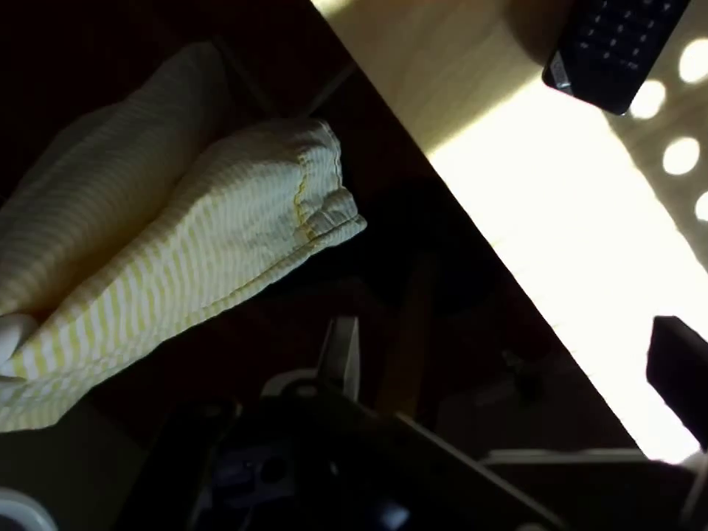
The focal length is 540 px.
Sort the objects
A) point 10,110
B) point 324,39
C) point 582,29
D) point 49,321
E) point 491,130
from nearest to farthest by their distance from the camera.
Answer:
point 49,321, point 582,29, point 491,130, point 324,39, point 10,110

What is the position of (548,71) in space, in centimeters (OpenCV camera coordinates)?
(11.2, -11.2, 30.5)

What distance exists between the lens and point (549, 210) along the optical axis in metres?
0.368

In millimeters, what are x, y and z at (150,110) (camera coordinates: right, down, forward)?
(-151, -116, 421)

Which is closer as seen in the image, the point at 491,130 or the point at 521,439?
the point at 491,130

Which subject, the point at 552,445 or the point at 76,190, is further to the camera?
the point at 552,445

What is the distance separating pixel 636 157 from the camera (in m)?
0.337

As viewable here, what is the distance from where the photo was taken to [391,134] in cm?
110.9

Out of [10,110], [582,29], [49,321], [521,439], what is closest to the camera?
[49,321]

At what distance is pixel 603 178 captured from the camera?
34.8 centimetres

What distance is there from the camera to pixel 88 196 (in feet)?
1.045

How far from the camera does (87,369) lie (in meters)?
0.287

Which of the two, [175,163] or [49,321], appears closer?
[49,321]

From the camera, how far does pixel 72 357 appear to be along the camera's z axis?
26.7 cm

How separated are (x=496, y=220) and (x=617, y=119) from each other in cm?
10.3

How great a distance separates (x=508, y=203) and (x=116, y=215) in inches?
9.87

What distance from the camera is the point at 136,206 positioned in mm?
352

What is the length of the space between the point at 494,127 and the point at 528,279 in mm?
118

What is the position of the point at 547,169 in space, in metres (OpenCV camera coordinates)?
(0.131, -0.065, 0.355)

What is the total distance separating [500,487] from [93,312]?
0.790 ft

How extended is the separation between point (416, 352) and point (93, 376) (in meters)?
0.649

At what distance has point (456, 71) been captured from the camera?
1.108 feet

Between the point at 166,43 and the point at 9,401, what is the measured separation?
106.3 centimetres
